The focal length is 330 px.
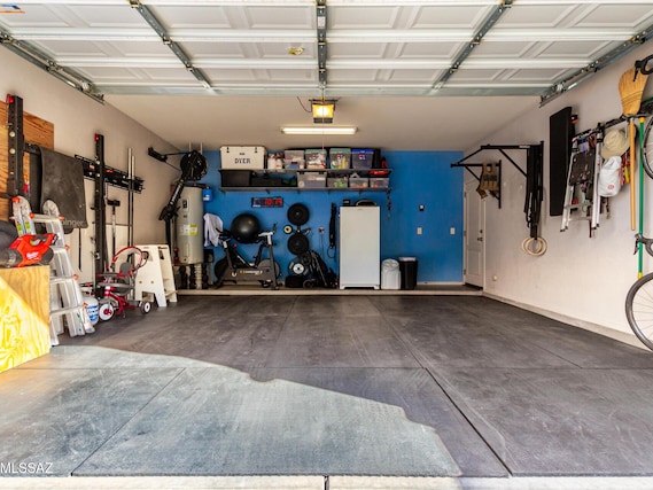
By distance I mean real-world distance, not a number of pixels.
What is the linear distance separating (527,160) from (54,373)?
573 centimetres

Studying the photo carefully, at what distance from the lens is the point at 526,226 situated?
4.88 m

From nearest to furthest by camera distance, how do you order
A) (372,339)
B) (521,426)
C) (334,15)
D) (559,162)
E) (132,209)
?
(521,426)
(334,15)
(372,339)
(559,162)
(132,209)

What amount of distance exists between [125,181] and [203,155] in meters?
2.26

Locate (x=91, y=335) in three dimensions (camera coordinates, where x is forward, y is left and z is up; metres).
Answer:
(3.40, 2.46, -0.95)

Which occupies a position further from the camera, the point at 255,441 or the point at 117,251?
the point at 117,251

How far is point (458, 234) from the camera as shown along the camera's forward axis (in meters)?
7.23

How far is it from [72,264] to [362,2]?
4.13m

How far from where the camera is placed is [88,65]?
11.1 feet

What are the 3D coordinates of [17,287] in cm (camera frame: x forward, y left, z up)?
(261, 249, -34)

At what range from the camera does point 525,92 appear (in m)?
4.07

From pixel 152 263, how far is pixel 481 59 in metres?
4.92

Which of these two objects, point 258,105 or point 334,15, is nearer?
point 334,15

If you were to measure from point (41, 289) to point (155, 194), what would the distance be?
347cm

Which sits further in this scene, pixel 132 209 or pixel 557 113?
pixel 132 209

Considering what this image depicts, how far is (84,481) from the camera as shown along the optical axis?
1.32 m

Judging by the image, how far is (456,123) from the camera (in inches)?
215

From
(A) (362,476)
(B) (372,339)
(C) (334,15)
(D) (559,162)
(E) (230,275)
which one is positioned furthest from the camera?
(E) (230,275)

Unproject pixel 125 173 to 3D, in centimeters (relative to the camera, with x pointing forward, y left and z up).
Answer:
(496, 307, 109)

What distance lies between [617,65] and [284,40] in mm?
3326

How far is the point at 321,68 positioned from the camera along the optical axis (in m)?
3.38

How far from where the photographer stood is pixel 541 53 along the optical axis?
3.23 metres

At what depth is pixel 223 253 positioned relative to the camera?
23.4 feet
